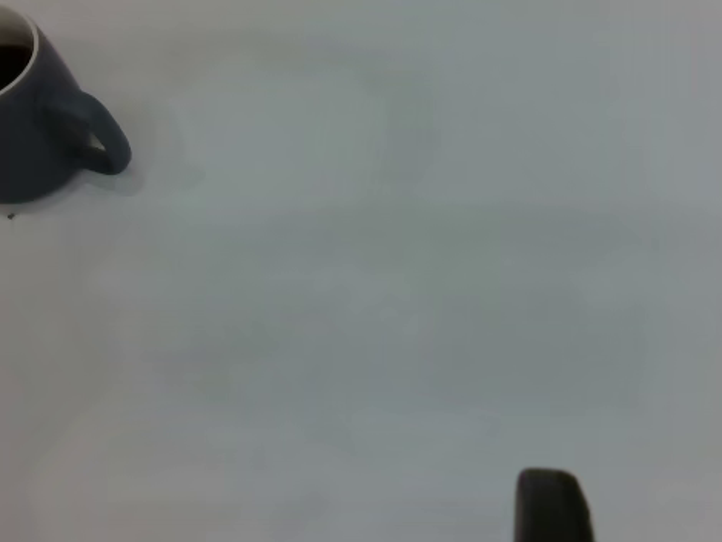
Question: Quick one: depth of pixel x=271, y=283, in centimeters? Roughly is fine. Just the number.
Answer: 54

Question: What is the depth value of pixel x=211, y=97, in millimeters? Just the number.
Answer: 613

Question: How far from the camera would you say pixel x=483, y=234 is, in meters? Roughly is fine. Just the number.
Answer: 0.55

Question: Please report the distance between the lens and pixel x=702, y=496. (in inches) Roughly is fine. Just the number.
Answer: 19

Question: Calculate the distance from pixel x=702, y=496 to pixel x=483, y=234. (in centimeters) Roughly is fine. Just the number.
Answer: 19

